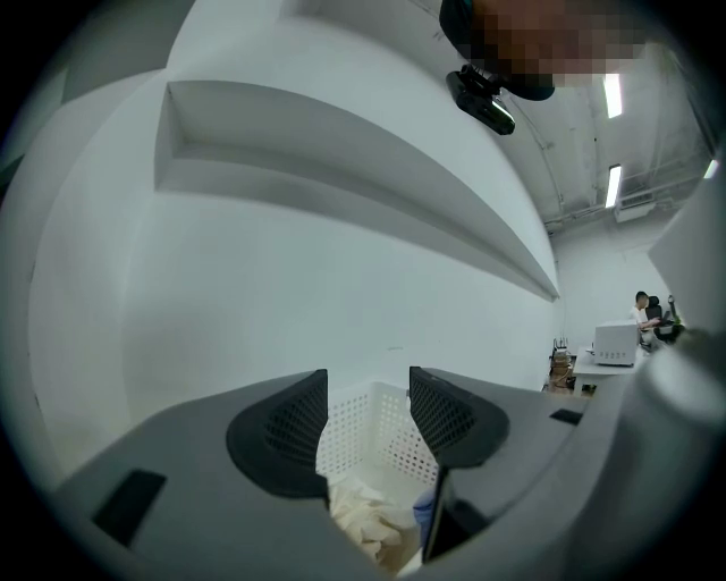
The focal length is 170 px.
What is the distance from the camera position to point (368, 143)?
0.303m

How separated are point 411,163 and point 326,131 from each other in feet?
0.680

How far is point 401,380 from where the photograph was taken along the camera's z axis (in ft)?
1.283

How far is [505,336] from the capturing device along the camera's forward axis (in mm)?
756

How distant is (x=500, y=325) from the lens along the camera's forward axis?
2.411 ft

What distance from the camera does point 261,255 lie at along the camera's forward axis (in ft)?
0.936

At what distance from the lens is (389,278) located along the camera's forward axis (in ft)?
1.374

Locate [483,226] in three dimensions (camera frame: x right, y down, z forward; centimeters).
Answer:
(47.6, -24.8, 58.7)

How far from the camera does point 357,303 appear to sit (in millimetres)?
367

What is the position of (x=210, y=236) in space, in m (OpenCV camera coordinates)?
(-0.281, -0.094, 0.242)

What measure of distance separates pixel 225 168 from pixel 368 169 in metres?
0.331

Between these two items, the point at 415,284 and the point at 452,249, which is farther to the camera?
the point at 452,249

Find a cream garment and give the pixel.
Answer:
(365, 521)

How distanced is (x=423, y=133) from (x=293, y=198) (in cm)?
34.2

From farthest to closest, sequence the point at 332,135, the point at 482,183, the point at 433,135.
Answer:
the point at 482,183
the point at 433,135
the point at 332,135

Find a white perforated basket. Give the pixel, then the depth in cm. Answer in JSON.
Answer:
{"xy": [386, 422], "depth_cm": 30.8}

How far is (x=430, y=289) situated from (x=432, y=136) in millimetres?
414

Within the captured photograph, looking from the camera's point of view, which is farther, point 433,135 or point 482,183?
point 482,183

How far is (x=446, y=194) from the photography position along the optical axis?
44.8 cm
